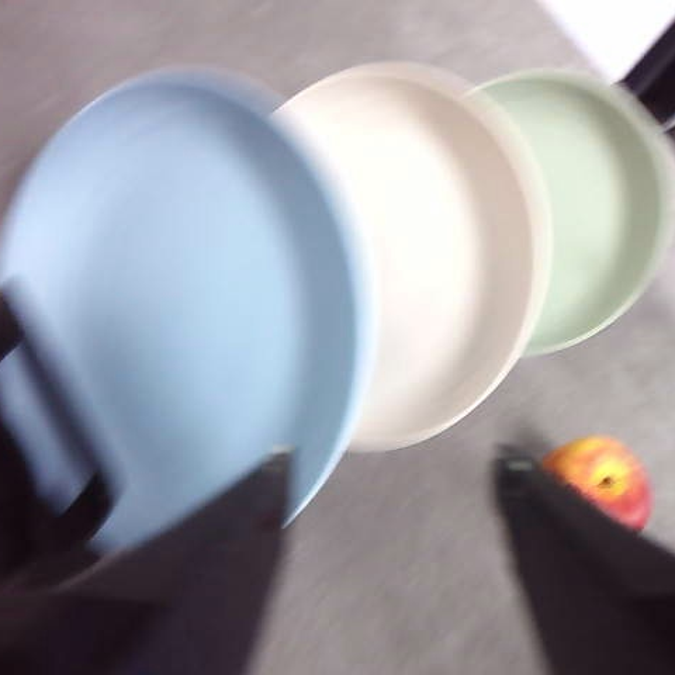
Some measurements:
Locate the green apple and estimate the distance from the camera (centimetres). I can't spot any green apple.
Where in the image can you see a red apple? column 599, row 477
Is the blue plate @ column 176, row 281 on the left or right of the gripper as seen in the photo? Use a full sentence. Aligning the TCP with the blue plate @ column 176, row 281 requires a shift to the left.
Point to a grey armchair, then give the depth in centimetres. I'd need a view that shows the grey armchair, and this one doesn't.
